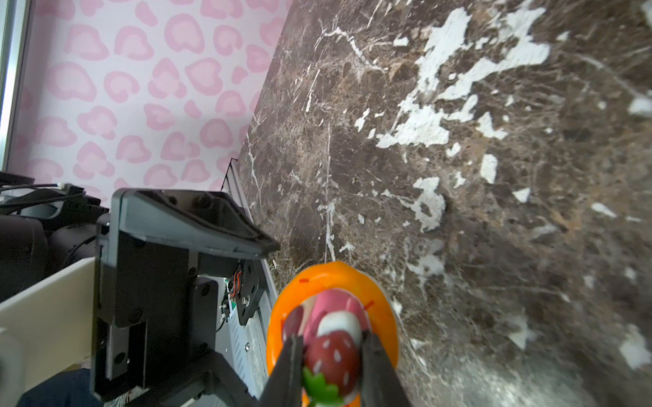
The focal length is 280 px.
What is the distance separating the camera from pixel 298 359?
83 millimetres

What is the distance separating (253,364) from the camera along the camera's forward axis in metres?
0.334

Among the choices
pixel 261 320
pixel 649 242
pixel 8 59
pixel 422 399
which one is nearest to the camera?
pixel 649 242

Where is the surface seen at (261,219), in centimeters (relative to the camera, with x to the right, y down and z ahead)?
(-9.7, 2.2, 42.9)

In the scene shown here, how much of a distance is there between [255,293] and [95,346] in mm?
207

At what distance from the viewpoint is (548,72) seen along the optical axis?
133mm

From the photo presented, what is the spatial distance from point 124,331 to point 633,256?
0.239m

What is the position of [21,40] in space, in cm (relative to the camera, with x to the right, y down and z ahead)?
(-49.2, -24.6, 45.1)

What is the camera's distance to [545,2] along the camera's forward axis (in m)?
0.140

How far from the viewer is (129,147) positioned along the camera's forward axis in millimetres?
605

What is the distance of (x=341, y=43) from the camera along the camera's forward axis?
327 millimetres

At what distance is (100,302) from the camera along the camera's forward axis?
0.514ft

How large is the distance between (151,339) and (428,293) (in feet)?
0.539

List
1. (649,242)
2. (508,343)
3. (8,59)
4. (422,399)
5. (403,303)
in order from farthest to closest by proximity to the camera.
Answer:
(8,59) > (403,303) > (422,399) > (508,343) > (649,242)

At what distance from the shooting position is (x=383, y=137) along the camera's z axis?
0.228 m

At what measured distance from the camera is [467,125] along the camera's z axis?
0.165 metres

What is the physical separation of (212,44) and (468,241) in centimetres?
62.4

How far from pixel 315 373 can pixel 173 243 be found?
0.327 feet

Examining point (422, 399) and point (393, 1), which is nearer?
point (422, 399)

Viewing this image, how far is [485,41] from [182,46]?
23.30 inches

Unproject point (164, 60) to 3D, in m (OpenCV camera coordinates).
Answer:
(-0.326, -0.270, 0.562)

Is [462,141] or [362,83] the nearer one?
[462,141]

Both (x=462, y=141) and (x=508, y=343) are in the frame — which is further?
(x=462, y=141)
